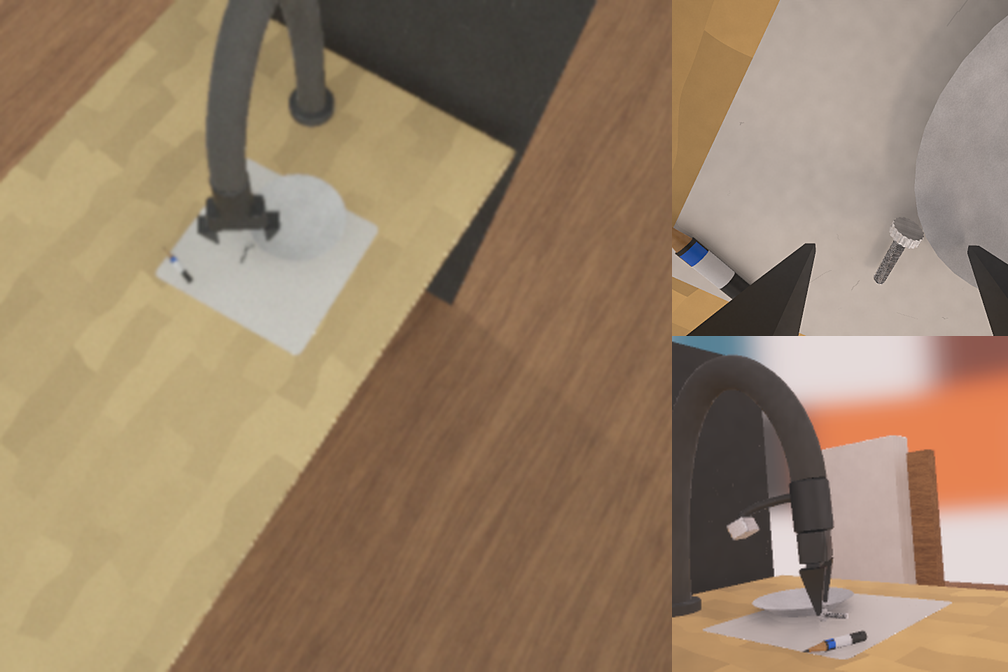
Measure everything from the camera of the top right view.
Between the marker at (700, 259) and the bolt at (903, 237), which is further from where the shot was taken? The marker.
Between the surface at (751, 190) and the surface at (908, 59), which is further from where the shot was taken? The surface at (751, 190).
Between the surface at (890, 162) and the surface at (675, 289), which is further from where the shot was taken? The surface at (675, 289).
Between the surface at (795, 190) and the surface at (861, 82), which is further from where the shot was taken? The surface at (795, 190).
